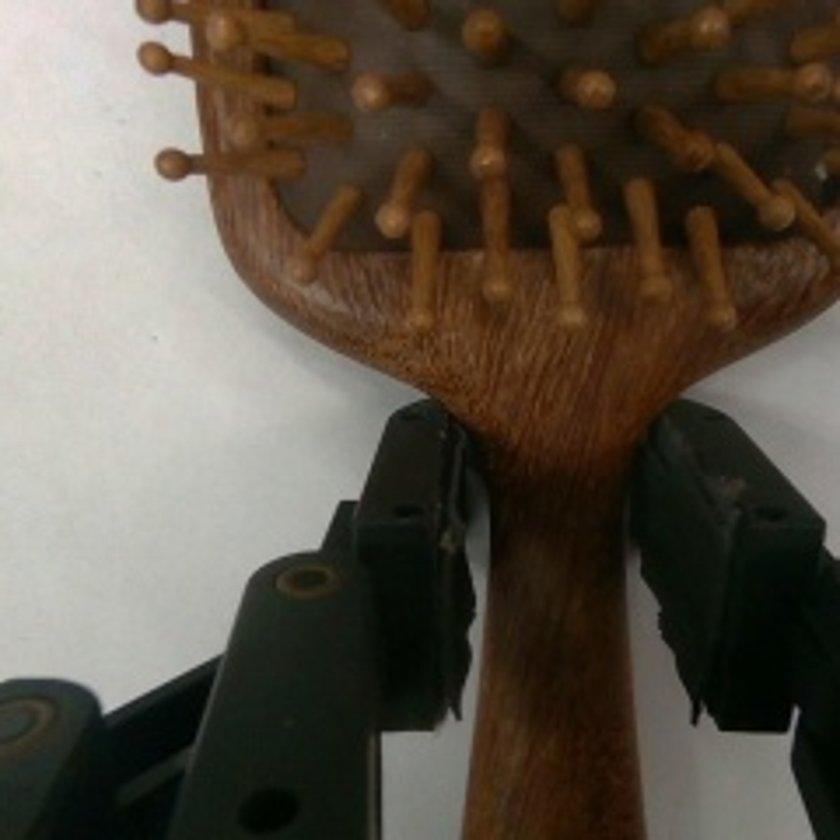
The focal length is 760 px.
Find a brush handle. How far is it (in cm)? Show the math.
Position in the image: (554, 761)
Edge pixels: (484, 652), (628, 652)
Span in the image = 628 - 484 = 144 px
Actual span ≈ 1.6 cm
Depth = focal length × actual span / span in the image = 760 × 1.6 / 144 = 8.4 cm
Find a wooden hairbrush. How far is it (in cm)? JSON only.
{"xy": [554, 194], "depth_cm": 7.0}
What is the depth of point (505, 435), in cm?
8.1
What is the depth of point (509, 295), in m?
0.069
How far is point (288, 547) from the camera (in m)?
0.109
